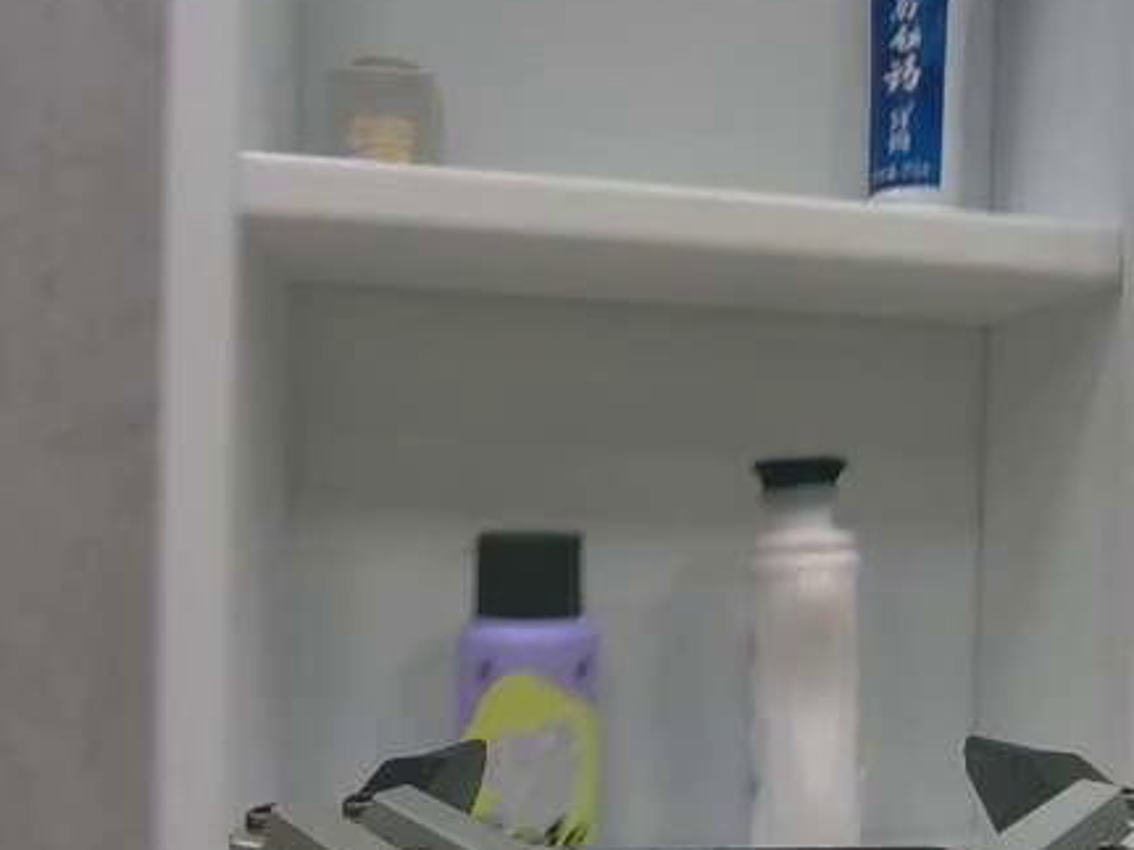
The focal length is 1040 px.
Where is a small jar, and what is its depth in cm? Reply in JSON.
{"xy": [377, 109], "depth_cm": 31.3}
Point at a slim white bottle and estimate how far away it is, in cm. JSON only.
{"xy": [806, 664], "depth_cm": 32.4}
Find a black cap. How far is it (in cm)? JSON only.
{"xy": [530, 575], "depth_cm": 31.0}
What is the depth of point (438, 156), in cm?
32.6
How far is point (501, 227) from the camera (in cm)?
28.3
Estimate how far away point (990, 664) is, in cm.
39.6
